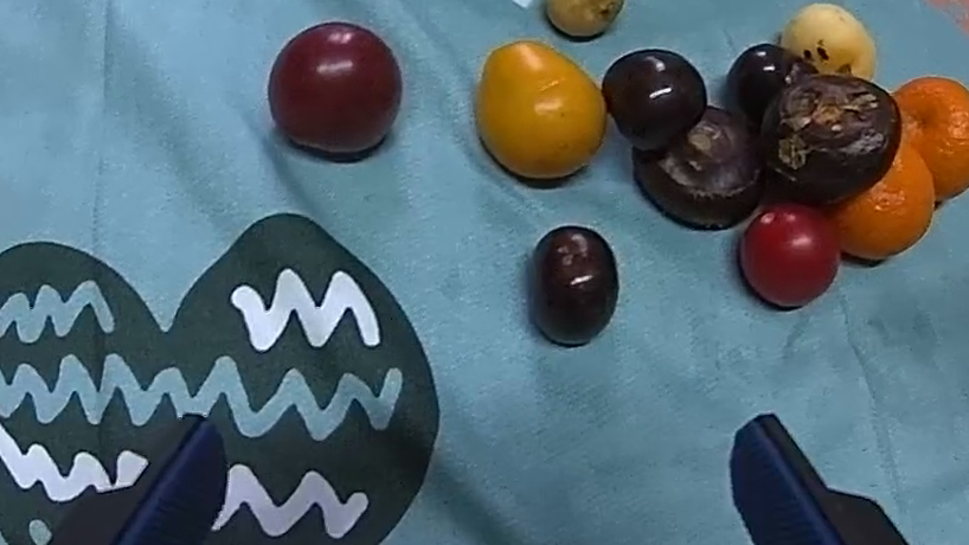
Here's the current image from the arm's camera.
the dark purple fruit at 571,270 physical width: 2.4 cm
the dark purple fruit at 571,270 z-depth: 18.8 cm
